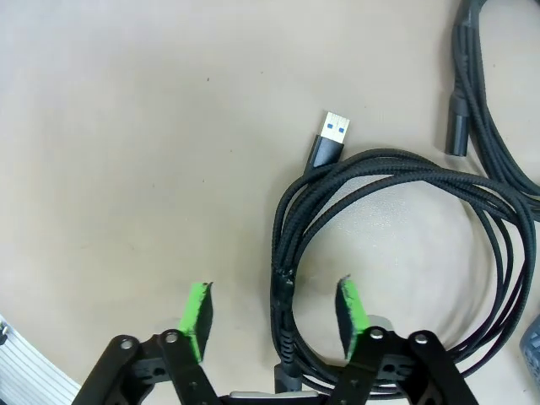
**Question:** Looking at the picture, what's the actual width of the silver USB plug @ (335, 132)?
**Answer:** 1.1 centimetres

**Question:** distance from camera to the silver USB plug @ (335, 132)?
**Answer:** 14.1 centimetres

